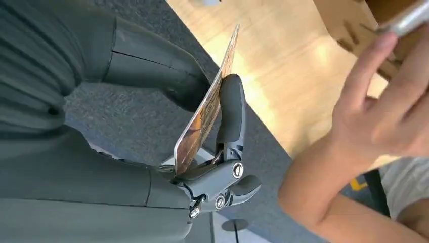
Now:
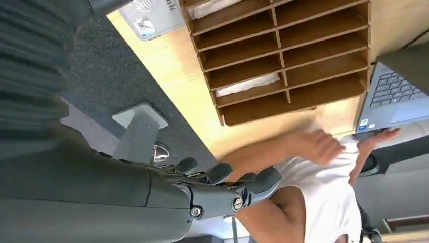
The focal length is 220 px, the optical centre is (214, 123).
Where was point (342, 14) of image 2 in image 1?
out of view
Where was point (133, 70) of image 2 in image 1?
[176, 110]
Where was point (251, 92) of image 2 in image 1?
out of view
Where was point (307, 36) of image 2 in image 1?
out of view
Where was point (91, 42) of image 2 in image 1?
[132, 91]
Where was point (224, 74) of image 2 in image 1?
out of view
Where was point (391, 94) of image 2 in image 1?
out of view
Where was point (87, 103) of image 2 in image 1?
[136, 155]
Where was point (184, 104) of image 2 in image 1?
[269, 109]
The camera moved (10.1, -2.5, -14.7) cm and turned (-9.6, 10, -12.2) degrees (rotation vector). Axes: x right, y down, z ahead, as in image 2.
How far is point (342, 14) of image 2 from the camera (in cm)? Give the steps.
Match in image 1: out of view, so can't triangulate
Estimated depth ≈ 27.5 cm
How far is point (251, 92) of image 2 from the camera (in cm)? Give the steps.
Match in image 1: out of view, so can't triangulate
Estimated depth ≈ 30.8 cm
